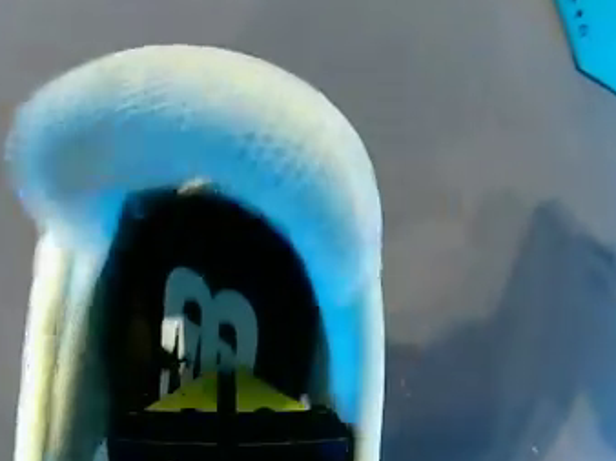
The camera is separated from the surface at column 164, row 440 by 68 mm.
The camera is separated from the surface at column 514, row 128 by 183 mm.
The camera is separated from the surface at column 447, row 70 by 177 mm.
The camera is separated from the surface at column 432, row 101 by 172 mm.
